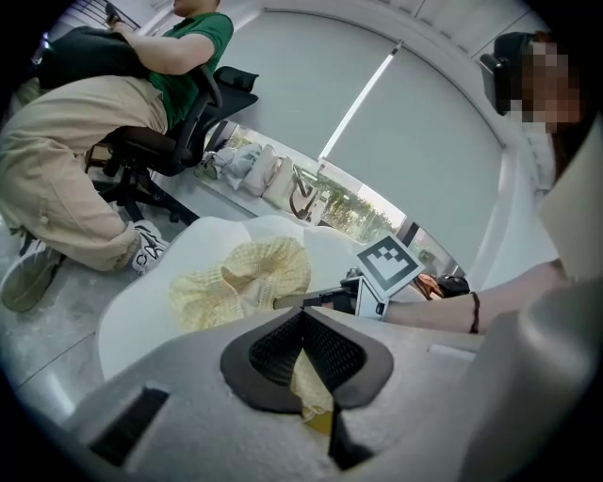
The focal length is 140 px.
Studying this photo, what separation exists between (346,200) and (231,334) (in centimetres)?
131.6

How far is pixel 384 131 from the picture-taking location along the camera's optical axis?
0.78m

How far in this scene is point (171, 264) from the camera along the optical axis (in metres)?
0.18

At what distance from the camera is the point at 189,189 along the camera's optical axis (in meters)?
0.76

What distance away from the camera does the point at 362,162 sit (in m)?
0.83

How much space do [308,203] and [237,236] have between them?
55.2cm

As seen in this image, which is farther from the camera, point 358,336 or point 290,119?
point 290,119

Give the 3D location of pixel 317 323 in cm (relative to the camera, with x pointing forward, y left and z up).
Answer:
(8.4, -1.1, -5.6)

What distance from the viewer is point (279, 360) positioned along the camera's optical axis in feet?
0.25

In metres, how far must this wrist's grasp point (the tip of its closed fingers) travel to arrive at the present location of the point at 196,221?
0.30

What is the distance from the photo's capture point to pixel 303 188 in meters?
0.76

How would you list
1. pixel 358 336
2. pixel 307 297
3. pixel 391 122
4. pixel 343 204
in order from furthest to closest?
pixel 343 204 → pixel 391 122 → pixel 307 297 → pixel 358 336

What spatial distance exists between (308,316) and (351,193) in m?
1.29

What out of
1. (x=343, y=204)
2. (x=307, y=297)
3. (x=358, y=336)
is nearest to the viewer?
(x=358, y=336)

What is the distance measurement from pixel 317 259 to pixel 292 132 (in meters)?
0.85

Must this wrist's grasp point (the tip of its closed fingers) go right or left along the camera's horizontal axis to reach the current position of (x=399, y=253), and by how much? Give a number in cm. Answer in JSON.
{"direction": "right", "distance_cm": 10.3}

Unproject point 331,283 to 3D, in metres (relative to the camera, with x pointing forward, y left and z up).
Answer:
(0.488, -0.106, -0.167)

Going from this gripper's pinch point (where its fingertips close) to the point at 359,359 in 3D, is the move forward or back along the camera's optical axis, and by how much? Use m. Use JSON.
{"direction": "back", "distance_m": 0.057}

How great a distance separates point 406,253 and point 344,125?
102.7 cm

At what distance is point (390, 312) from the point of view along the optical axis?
0.12 meters

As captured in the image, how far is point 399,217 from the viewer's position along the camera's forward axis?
1040mm

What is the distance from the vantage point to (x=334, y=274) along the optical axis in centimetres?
51.1

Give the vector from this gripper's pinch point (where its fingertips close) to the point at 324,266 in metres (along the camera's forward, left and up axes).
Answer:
(0.405, -0.078, -0.057)

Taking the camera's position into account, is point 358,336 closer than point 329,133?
Yes

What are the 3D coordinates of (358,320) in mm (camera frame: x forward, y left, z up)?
(80, -37, -54)

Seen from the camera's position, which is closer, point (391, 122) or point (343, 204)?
point (391, 122)

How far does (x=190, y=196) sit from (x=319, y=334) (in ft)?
3.44
